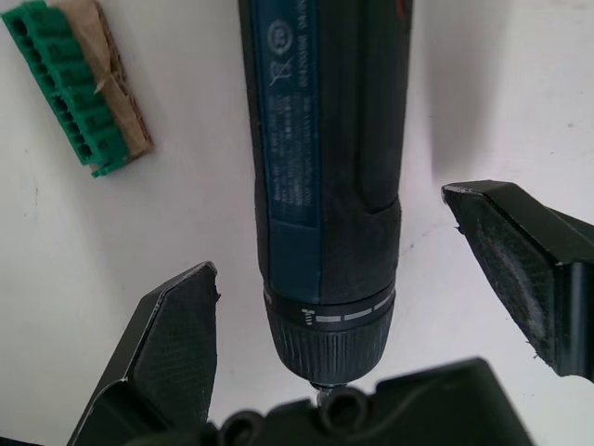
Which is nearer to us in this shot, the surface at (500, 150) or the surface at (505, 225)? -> surface at (505, 225)
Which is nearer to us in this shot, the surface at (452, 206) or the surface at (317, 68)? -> surface at (317, 68)
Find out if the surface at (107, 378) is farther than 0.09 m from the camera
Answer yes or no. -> no
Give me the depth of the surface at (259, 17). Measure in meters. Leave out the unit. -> 0.075
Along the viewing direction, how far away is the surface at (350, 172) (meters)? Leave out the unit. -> 0.083
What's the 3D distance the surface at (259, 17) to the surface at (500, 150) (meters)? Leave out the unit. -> 0.080
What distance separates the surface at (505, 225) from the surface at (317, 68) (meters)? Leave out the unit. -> 0.050
